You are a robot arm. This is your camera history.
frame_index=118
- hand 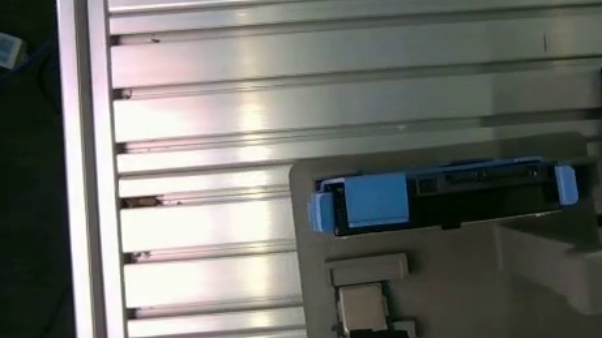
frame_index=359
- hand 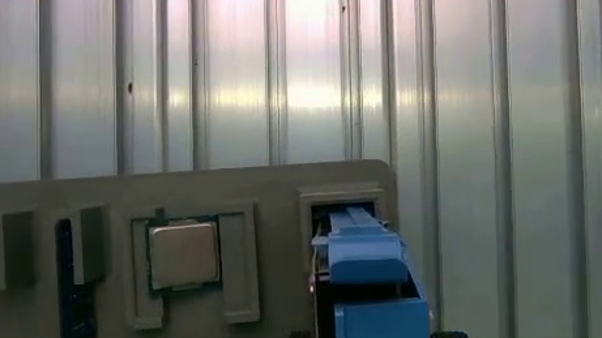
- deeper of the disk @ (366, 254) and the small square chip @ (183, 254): small square chip
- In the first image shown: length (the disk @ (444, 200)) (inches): 4.4
